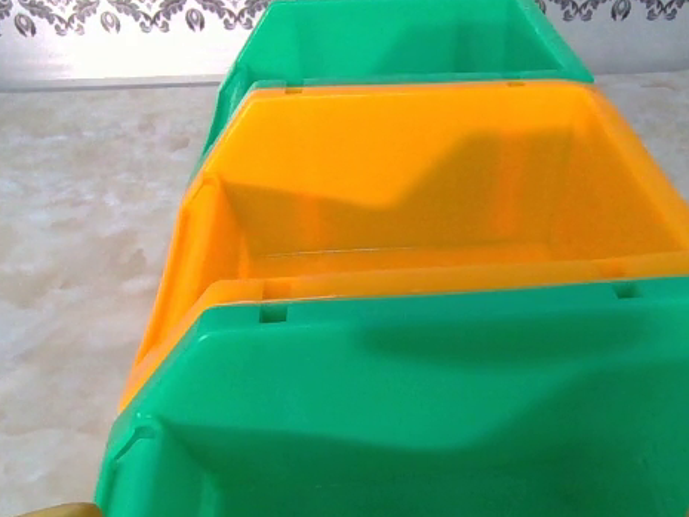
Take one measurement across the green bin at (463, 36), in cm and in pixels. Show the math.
Real size ≈ 17.8 cm
Opposite edges: (221, 86), (542, 16)
Size in the image = √((542 - 221)² + (86 - 16)²) = 329 px
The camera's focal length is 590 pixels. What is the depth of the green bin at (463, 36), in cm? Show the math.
Depth = focal length · real size / size in the image = 590 · 17.8 / 329 = 31.9 cm
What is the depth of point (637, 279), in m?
0.152
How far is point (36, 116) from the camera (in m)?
0.395
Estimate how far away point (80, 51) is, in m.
0.416
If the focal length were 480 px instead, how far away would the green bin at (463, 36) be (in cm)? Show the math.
Depth = focal length · real size / size in the image = 480 · 17.8 / 329 = 26.0 cm
